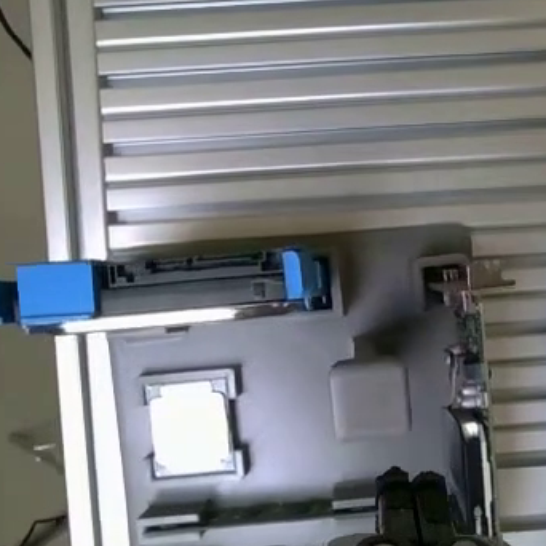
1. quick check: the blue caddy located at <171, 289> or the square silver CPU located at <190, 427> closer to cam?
The blue caddy is closer to the camera.
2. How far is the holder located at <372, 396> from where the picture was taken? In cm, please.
Roughly 22.9 centimeters from the viewpoint.
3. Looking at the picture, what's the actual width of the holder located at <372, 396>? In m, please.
Approximately 0.028 meters.
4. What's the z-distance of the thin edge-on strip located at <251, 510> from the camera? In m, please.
Looks like 0.369 meters.
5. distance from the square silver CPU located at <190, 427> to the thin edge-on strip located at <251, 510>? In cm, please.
Around 6.2 centimeters, point to point.
